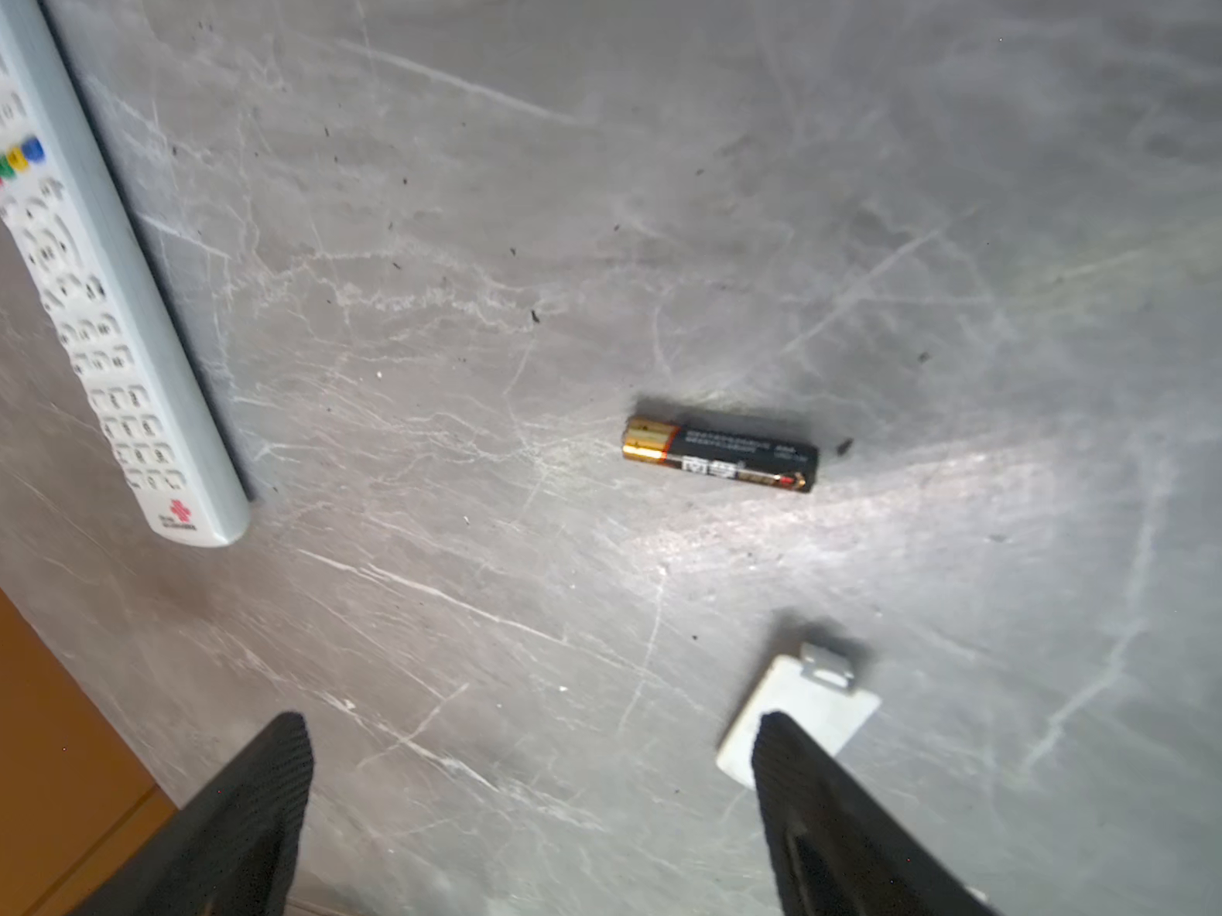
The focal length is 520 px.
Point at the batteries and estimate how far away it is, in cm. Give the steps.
Location: (718, 452)
Endpoints: (624, 435), (816, 470)
Span in the image = sqrt((816 - 624)**2 + (470 - 435)**2) = 195 px
Real span ~ 4.2 cm
Depth = focal length * real span / span in the image = 520 * 4.2 / 195 = 11.2 cm
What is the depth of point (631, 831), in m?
0.209
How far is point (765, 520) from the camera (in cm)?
13.1
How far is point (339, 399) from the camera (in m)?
0.177
